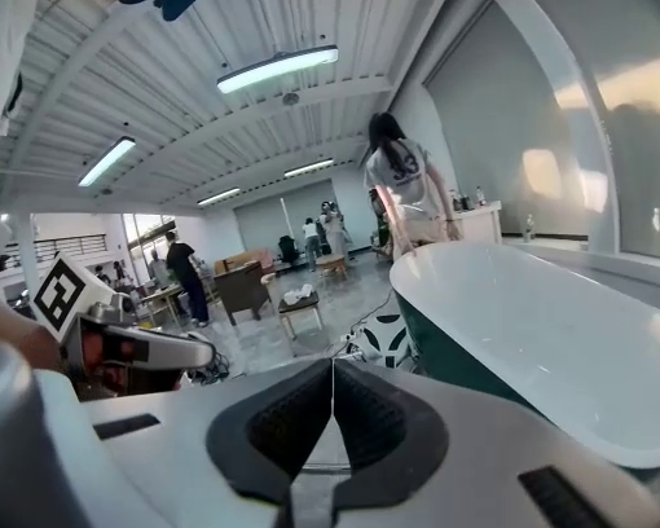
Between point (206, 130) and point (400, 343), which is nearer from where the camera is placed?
point (400, 343)

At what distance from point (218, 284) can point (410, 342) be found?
8.092 feet

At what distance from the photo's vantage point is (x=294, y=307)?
153.1cm

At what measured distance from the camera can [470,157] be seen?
69.96 inches

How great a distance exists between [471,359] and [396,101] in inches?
147.47

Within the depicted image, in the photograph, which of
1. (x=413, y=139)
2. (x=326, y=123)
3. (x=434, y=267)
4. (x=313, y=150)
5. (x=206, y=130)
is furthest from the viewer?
(x=313, y=150)

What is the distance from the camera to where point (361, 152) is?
14.528 ft

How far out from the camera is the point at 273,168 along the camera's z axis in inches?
169.85

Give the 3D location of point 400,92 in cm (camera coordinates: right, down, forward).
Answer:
(111.1, -271.4, 239.2)

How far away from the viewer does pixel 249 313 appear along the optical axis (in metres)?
2.94

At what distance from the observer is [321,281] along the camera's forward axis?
376.5 cm

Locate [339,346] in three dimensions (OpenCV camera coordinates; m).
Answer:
(0.079, 0.678, 1.545)

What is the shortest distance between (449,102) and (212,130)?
3.13m

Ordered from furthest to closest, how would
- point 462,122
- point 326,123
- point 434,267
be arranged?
point 326,123 → point 462,122 → point 434,267

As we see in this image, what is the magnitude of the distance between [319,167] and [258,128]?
6.272 ft

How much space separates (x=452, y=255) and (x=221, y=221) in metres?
4.89

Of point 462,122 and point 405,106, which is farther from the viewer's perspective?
point 405,106

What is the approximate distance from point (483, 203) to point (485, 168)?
469 millimetres

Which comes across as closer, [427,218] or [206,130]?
[427,218]

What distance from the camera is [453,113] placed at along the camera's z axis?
5.647 feet

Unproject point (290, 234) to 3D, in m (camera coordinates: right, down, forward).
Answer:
(-0.944, -0.695, 4.592)

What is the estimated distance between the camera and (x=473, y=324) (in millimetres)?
703

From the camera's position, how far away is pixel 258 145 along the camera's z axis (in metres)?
3.34
